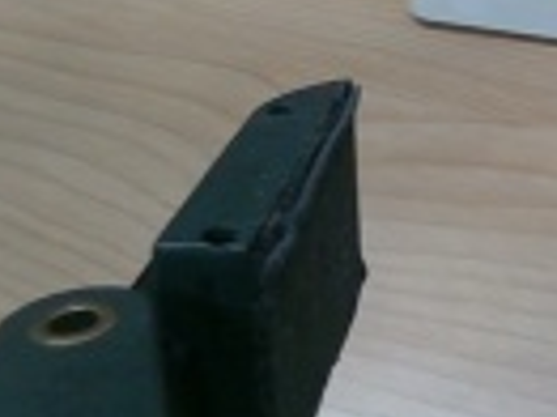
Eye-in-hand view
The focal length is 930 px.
- What's nearer the camera in this picture, point (367, 244) or point (201, 36)?
A: point (201, 36) B: point (367, 244)
- B
- the camera and point (291, 163) more than 50 millimeters apart?
A: Yes B: No
- A
- Point (367, 244) and point (465, 180): distance?
- 25 millimeters.
- What depth would a depth sensor at the camera report for point (384, 159)?
A: 219 millimeters B: 128 millimeters
- A
